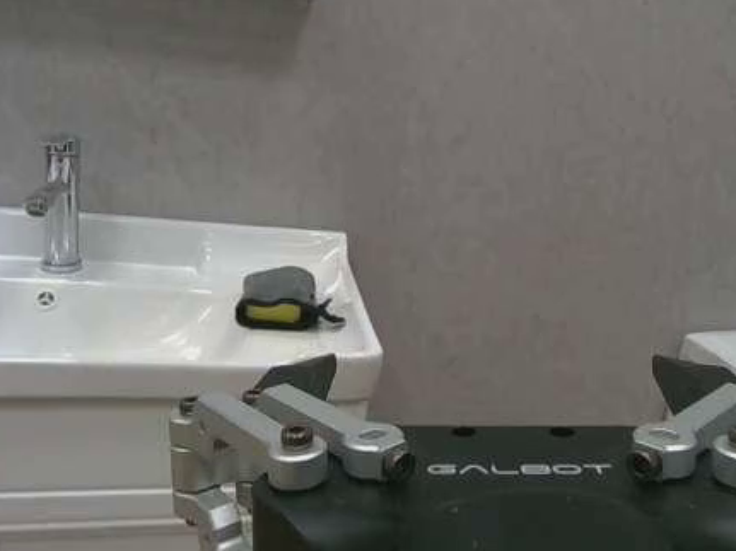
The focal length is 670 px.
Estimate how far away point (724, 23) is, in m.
1.236
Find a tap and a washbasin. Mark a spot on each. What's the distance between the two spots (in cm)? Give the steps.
Tap: pixel (55, 202), depth ≈ 90.8 cm
Washbasin: pixel (139, 324), depth ≈ 91.6 cm
Gap in the image plane ≈ 20.5 cm
Depth gap = 91.6 - 90.8 = 0.8 cm
Straight-line distance = √(gap in the image plane² + depth gap²) = √(20.5² + 0.8²) = 20.5 cm
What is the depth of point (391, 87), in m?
1.096
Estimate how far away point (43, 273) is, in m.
0.918
